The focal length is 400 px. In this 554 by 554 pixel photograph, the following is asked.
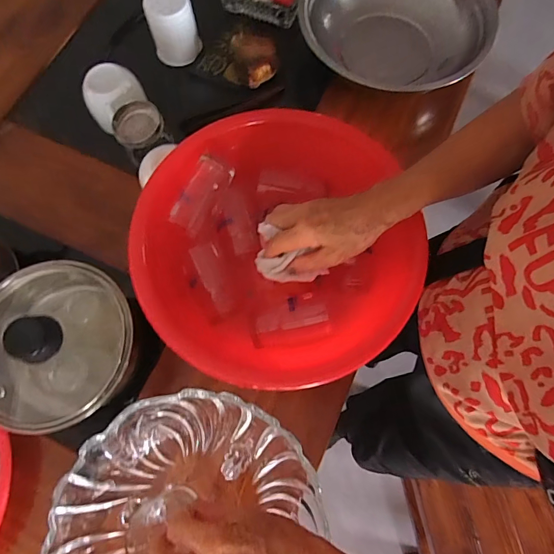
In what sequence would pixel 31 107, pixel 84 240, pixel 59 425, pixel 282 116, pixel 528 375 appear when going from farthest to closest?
pixel 31 107 > pixel 84 240 > pixel 282 116 > pixel 59 425 > pixel 528 375

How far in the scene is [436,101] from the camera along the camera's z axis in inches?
23.03

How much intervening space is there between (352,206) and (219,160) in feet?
0.57

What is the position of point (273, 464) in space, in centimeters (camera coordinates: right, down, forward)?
(-0.3, 18.5, 39.8)

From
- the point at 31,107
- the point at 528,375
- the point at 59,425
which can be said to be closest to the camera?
the point at 528,375

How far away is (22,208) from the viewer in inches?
20.31

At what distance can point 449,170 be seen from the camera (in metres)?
0.36

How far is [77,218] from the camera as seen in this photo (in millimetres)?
516

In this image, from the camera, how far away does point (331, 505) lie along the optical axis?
1.12 meters

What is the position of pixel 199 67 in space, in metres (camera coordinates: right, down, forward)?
(-0.117, -0.314, 0.590)

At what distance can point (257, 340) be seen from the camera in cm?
45.3

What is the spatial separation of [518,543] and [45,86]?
1071 millimetres

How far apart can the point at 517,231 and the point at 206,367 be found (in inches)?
11.25

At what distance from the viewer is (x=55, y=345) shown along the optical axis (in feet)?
1.22

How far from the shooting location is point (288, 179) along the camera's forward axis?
480mm

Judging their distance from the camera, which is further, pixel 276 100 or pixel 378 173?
pixel 276 100

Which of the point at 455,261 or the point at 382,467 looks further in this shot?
the point at 382,467

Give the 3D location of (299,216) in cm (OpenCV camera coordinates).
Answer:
(2.2, -6.0, 38.9)

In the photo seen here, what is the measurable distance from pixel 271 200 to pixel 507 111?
0.26m

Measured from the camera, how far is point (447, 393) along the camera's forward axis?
15.57 inches

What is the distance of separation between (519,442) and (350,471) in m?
0.91

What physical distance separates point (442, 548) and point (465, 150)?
677 millimetres

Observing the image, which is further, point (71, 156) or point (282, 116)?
point (71, 156)
